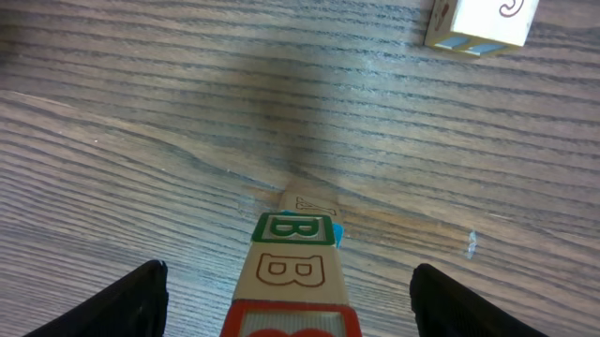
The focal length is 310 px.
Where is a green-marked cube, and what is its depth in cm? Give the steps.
Position in the image: (288, 227)
Endpoints: (256, 226), (332, 229)
Span in pixels = √((332 − 256)² + (229 − 226)²) = 76 px
Physical span ≈ 2.8 cm
Distance from the camera = focal length × physical span / span in pixels = 310 × 2.8 / 76 = 11.4 cm
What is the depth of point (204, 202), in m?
0.164
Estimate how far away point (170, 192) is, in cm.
16.3
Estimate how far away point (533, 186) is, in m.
0.158
